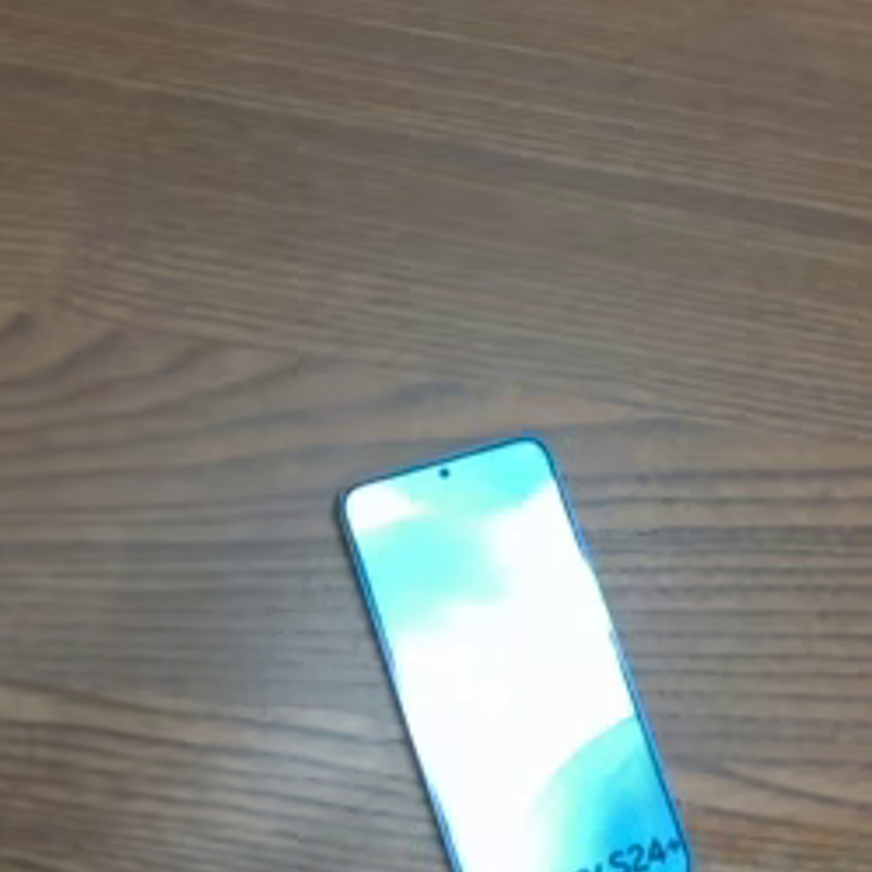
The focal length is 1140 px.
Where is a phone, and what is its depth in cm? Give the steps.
Location: (506, 667)
Endpoints: (409, 726), (622, 656)
Size in pixels = √((622 − 409)² + (726 − 656)²) = 224 px
Actual size ≈ 7.5 cm
Depth = focal length × actual size ÷ size in pixels = 1140 × 7.5 ÷ 224 = 38.2 cm
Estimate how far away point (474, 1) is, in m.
0.428
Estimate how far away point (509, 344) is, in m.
0.403
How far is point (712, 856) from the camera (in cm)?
38.0
